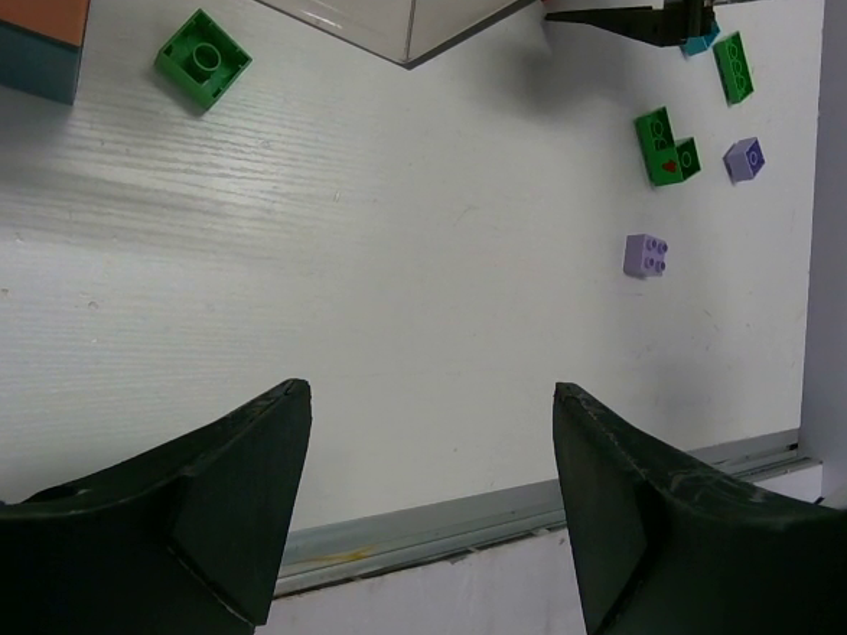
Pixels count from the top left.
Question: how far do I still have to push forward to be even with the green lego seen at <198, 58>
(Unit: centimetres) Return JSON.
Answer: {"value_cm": 20.3}

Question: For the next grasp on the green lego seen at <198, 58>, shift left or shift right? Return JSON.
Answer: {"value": "left"}

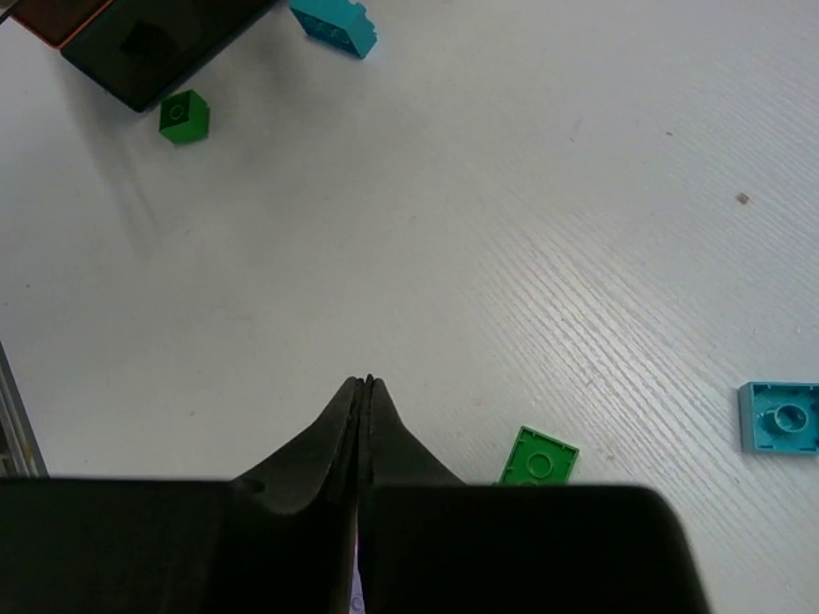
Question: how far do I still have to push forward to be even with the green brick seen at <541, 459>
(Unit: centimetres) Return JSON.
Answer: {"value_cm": 4.4}

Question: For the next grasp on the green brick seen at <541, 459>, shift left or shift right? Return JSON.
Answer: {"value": "right"}

